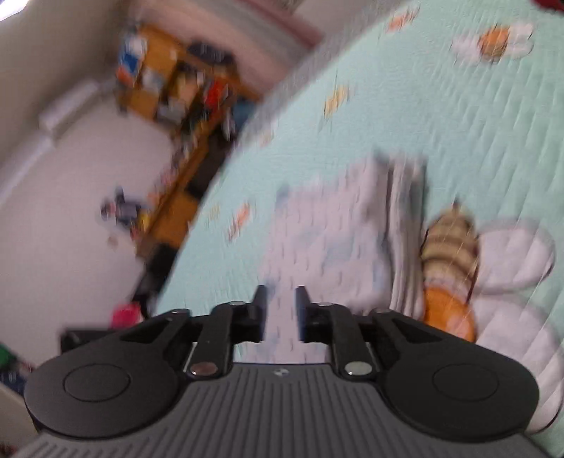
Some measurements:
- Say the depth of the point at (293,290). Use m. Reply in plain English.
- Around 0.2 meters.
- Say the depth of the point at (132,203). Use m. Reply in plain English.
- Close to 2.1 meters.
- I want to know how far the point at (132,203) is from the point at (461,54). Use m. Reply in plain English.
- ~2.4 meters
